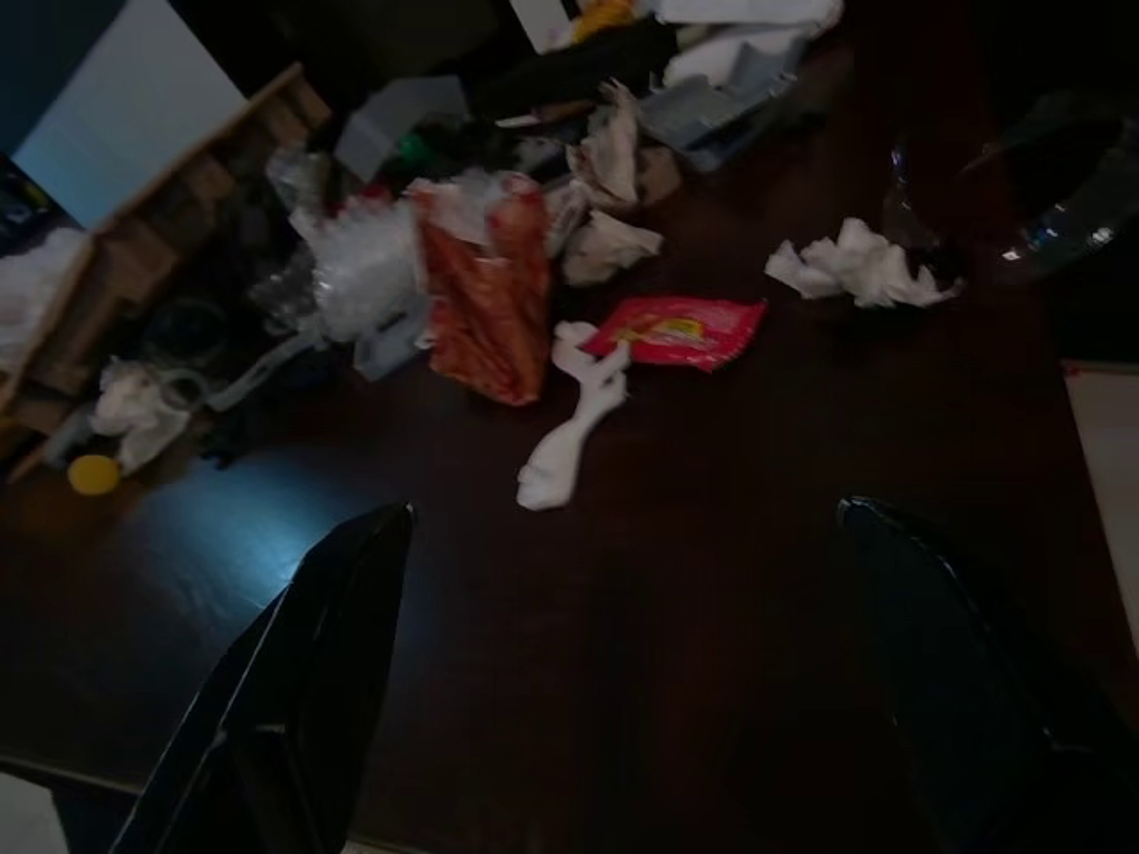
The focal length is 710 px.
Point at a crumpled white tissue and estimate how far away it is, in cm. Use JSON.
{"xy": [858, 267], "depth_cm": 23.3}
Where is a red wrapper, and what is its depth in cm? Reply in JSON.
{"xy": [680, 328], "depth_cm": 28.5}
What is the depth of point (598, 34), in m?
0.512
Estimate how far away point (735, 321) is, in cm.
26.8
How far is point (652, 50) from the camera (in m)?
0.481
